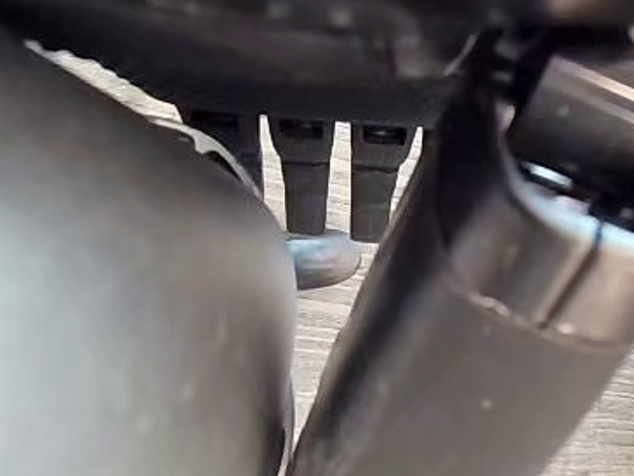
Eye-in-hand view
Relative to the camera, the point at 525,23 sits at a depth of 51 mm.
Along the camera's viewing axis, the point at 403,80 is 68 mm out.
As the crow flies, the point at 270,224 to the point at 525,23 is 60 mm.
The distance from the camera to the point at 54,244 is 68 mm.
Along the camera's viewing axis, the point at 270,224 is 100 mm out.
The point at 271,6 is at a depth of 57 mm.
